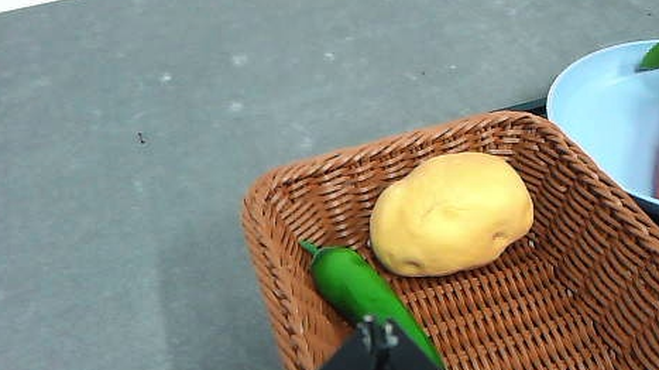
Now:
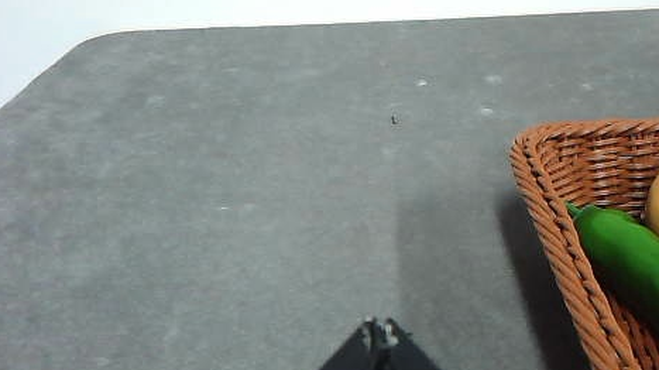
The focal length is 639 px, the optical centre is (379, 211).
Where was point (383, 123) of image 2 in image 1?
[130, 145]
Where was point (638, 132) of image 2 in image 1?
[356, 161]
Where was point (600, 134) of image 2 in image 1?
[324, 170]
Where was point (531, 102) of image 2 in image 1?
[278, 86]
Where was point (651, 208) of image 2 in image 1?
[373, 238]
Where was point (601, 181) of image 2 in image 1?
[335, 209]
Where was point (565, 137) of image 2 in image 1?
[293, 181]
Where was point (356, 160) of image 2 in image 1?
[108, 202]
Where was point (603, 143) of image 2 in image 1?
[328, 177]
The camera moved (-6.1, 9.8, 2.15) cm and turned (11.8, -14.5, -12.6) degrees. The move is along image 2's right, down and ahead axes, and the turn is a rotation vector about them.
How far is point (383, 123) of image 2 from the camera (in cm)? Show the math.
Match in image 1: (130, 145)
Lens distortion: small
Corrected for the turn = (130, 145) rotated by (-11.8, 14.5, 12.6) degrees = (308, 244)
Shift in y = 244 - 123 = 121 px
Pixels from centre = 244 - 211 = 33 px
Depth = (focal length · move down - pixels from centre · move ahead) / shift = (639 · 9.8 - 33 · 2.15) / 121 = (6262.2 - 70.95) / 121 = 6191.25 / 121 = 51.2 cm
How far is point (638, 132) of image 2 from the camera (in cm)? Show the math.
Match in image 1: (356, 161)
Lens distortion: small
Corrected for the turn = (356, 161) rotated by (-11.8, 14.5, 12.6) degrees = (517, 308)
Shift in y = 308 - 132 = 176 px
Pixels from centre = 308 - 211 = 97 px
Depth = (focal length · move down - pixels from centre · move ahead) / shift = (639 · 9.8 - 97 · 2.15) / 176 = (6262.2 - 208.55) / 176 = 6053.65 / 176 = 34.4 cm
